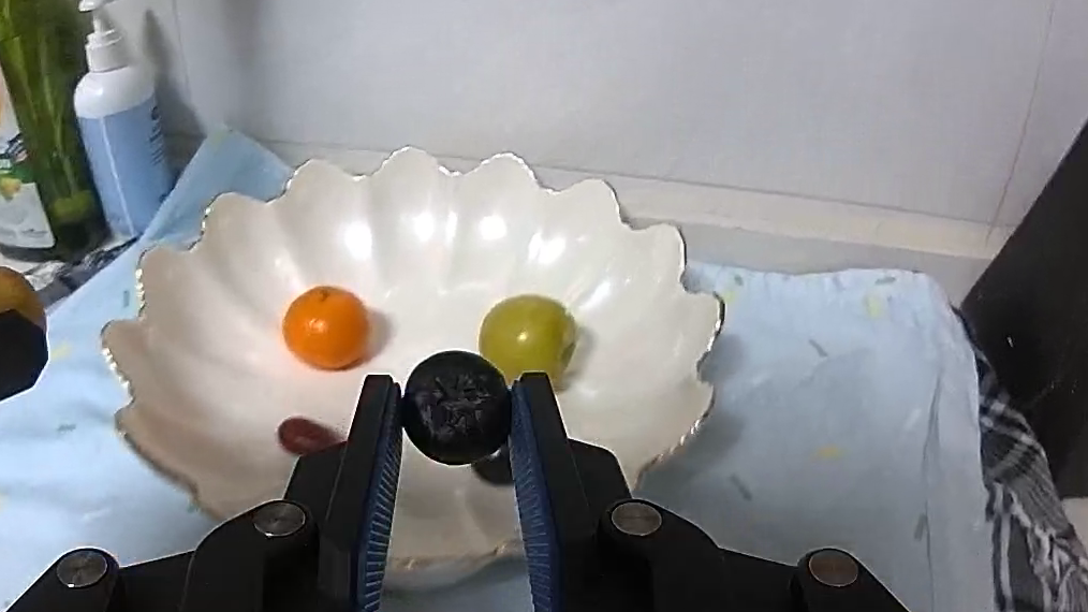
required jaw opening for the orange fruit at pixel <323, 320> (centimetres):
4.6
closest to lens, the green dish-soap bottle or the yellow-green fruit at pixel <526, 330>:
yellow-green fruit
